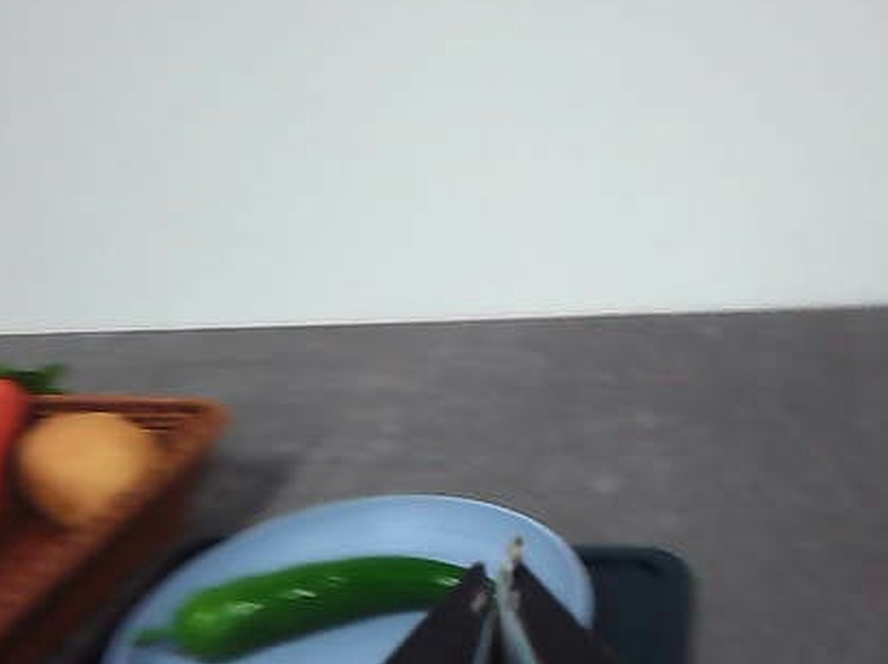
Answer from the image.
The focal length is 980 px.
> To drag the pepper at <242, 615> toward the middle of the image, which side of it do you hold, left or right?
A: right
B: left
A
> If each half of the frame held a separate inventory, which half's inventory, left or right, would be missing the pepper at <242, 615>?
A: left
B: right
B
